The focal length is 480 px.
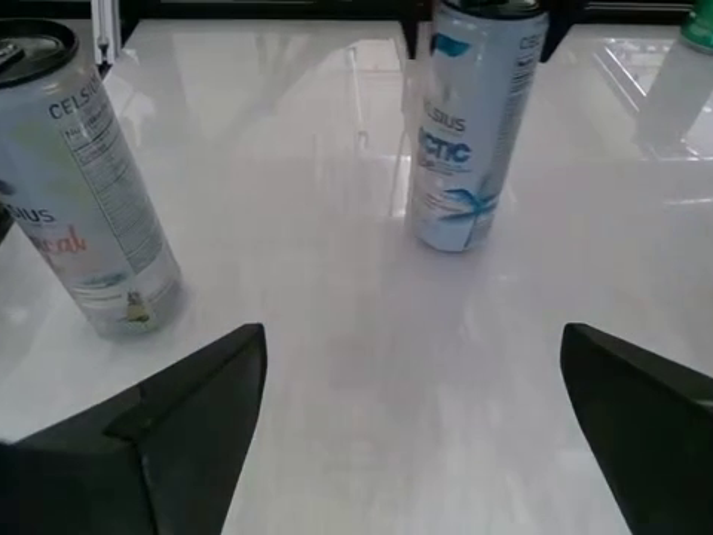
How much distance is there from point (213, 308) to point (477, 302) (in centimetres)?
16.5

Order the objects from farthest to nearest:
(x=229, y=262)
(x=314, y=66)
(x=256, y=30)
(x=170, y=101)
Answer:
(x=256, y=30) > (x=314, y=66) > (x=170, y=101) > (x=229, y=262)

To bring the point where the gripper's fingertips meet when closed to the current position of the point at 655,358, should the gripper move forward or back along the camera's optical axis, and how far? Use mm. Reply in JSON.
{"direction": "back", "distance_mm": 29}

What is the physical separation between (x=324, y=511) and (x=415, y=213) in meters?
0.183

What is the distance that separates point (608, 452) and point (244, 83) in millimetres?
462

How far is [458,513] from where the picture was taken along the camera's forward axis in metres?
0.225

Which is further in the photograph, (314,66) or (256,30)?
(256,30)

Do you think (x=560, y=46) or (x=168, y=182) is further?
(x=560, y=46)

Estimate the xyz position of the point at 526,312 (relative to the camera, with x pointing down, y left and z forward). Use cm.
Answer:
(2.8, -10.7, 29.9)

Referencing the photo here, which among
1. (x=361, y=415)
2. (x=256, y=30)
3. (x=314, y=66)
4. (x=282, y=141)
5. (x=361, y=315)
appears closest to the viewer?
(x=361, y=415)

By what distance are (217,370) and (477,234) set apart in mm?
260

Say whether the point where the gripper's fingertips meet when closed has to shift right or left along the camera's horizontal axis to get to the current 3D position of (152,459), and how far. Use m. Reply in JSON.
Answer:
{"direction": "left", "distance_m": 0.040}

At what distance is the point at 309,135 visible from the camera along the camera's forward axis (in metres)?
0.415

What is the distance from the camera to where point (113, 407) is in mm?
68

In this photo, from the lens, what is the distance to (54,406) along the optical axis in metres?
0.258

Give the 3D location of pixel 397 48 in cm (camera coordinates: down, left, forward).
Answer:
(-23.9, -4.5, 52.2)

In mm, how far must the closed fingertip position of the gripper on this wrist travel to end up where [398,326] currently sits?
184

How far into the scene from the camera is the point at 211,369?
0.081 m

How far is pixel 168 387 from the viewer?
0.243ft

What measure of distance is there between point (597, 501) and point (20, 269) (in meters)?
0.364

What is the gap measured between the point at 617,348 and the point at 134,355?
0.261m

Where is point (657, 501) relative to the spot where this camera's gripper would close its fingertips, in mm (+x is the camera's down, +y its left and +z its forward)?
(20, -35, -32)

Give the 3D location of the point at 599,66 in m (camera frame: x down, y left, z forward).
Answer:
(-0.217, -0.262, 0.504)

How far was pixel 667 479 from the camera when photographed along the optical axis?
0.243 ft

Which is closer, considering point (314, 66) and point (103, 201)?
point (103, 201)

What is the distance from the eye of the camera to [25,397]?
10.30 inches

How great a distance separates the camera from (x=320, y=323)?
0.962ft
